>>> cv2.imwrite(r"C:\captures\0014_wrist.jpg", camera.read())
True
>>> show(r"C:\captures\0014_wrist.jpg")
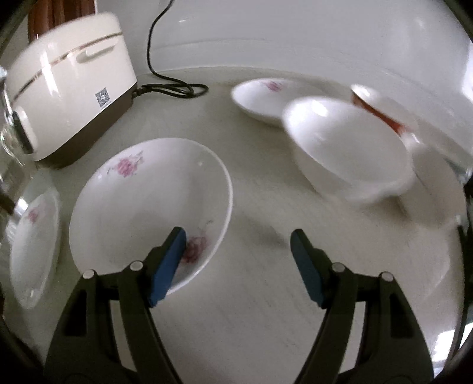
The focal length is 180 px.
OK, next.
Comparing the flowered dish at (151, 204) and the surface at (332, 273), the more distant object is the flowered dish at (151, 204).
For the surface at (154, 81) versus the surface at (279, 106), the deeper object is the surface at (154, 81).
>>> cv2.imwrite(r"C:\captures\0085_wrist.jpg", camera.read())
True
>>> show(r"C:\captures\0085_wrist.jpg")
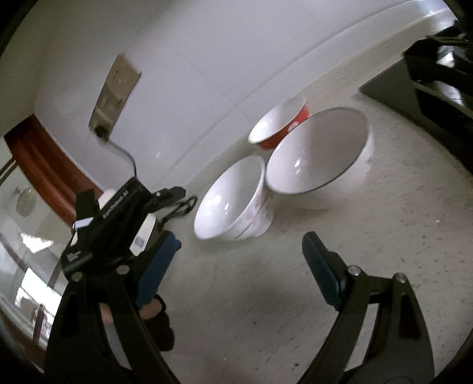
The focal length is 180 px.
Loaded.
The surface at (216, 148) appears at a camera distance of 42 centimeters.
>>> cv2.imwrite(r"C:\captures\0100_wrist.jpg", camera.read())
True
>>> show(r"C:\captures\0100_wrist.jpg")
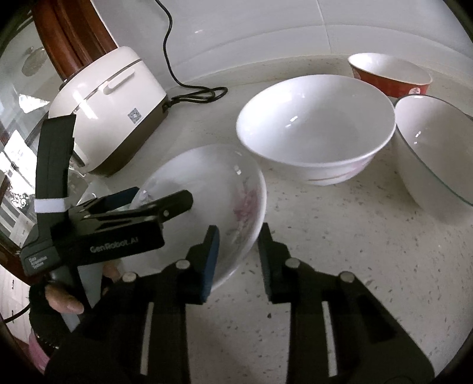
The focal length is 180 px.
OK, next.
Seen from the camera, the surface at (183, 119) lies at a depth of 33 centimeters.
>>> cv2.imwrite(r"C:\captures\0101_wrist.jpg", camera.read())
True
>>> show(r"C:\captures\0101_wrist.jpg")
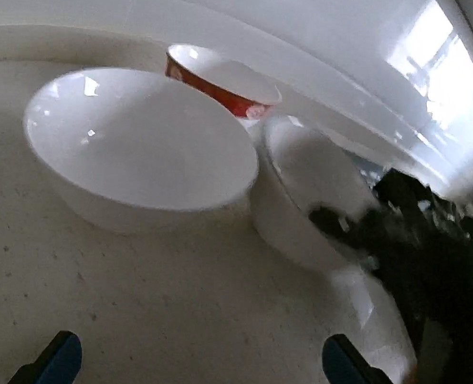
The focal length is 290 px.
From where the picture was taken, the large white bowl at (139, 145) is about 20 centimeters away.
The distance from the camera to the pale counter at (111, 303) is 12 centimeters.
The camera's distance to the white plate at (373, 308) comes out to 22 centimeters.
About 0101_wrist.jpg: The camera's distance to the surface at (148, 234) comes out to 16 centimeters.
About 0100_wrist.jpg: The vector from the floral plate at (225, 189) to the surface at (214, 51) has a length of 31 centimeters.
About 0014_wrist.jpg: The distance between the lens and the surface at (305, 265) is 8 centimeters.
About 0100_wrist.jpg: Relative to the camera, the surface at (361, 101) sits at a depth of 11 centimeters.
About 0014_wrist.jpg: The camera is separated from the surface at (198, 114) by 25 centimeters.
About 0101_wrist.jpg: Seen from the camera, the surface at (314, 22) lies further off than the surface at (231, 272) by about 16 centimeters.
